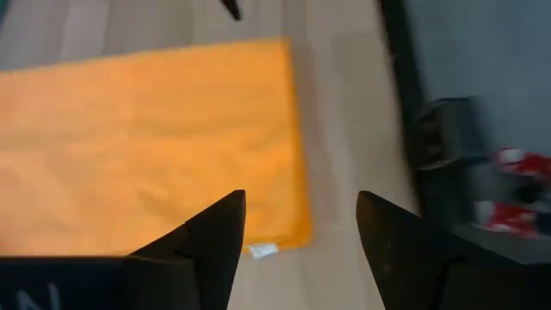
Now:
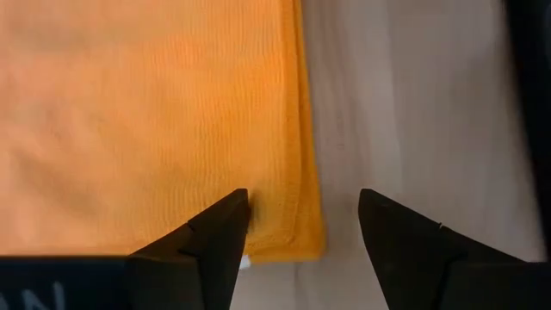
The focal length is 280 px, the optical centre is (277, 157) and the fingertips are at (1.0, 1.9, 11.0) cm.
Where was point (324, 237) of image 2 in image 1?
[313, 230]
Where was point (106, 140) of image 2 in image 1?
[195, 185]
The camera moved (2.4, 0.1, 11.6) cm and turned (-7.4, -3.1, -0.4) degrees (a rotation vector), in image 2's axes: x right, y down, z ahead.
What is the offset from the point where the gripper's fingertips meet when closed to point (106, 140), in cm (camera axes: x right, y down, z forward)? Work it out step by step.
Match in image 1: (195, 185)
Lens distortion: small
Without the rotation = (195, 185) rotated by (7.4, 3.1, 0.4) degrees = (211, 148)
Parallax in x = 211 - 106 = 105 px
Pixels from centre = 211 - 277 = -66 px
Depth = (focal length * move right - pixels from centre * move ahead) / parallax = (280 * 2.4 - (-66) * 11.6) / 105 = (672 - (-765.6)) / 105 = 1437.6 / 105 = 13.7 cm
Right of the camera = (x - centre x) * depth / focal length = (106 - 277) * 13.7 / 280 = -8.4 cm
Down from the camera = (y - centre y) * depth / focal length = (140 - 157) * 13.7 / 280 = -0.8 cm
Offset = (right, down, depth) - fingertips = (-8.4, -0.8, 13.7) - (1.0, 1.9, 11.0) = (-9.4, -2.7, 2.7) cm
Is that point where the fingertips would close? no
